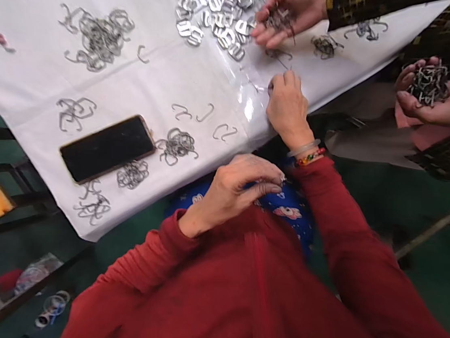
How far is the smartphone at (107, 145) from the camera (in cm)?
43.6
